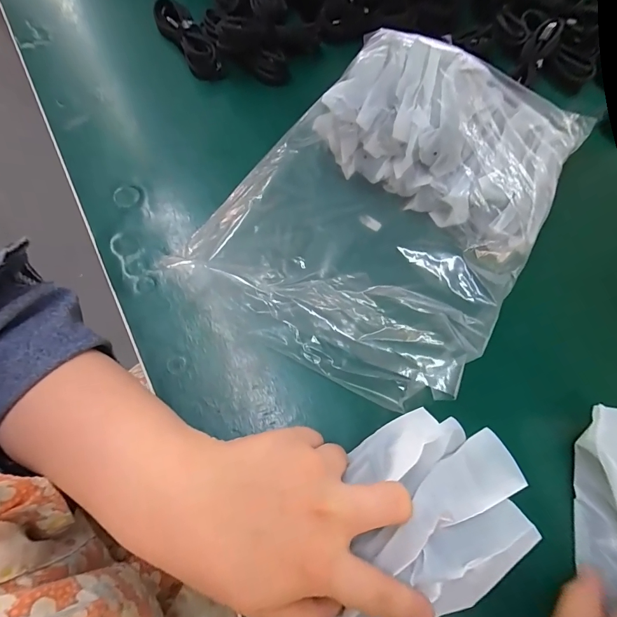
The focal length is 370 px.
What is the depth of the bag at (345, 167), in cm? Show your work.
Opposite edges: (455, 46), (296, 362)
True size ≈ 28.8 cm
Size in pixels = √((455 - 296)² + (362 - 46)²) = 354 px
Distance = focal length · true size / size in pixels = 370 · 28.8 / 354 = 30.1 cm
